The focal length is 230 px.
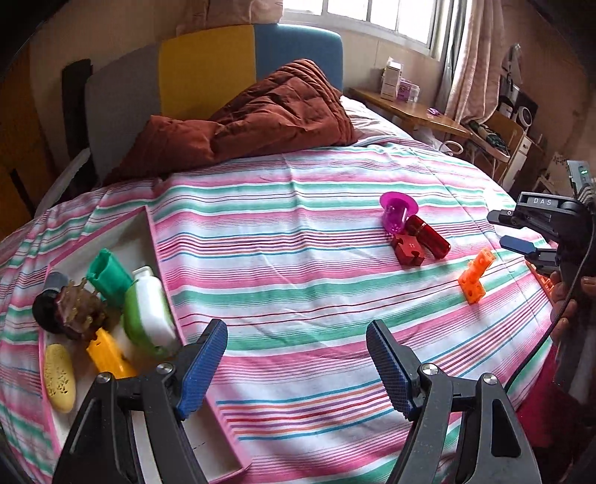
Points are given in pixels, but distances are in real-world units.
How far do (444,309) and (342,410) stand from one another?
0.16m

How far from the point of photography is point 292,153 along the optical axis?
15.93 inches

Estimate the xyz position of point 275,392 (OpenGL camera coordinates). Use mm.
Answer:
(-16, -104, -158)

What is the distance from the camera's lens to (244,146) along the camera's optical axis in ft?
1.17

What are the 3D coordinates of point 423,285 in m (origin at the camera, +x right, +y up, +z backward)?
(0.150, -0.029, -0.238)

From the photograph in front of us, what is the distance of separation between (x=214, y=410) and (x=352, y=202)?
306 mm

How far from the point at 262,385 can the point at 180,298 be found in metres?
0.11

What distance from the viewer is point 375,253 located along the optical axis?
0.867ft

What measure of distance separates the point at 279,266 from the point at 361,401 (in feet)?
0.51

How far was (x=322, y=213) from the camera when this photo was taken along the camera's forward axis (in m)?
0.30

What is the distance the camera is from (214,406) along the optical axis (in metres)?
0.12

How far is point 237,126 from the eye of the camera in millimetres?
344

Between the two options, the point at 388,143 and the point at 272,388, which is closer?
the point at 272,388

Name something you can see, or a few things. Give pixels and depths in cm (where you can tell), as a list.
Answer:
- purple cup [396, 212]: 27.4 cm
- green-and-white case [149, 317]: 13.2 cm
- orange block [474, 276]: 21.3 cm
- brown quilt [242, 127]: 34.4 cm
- red cylinder [428, 236]: 26.6 cm
- black cylinder [48, 302]

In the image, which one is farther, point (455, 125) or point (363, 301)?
point (455, 125)

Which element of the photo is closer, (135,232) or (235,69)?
(135,232)

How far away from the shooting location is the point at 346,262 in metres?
0.25

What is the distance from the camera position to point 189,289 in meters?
0.20
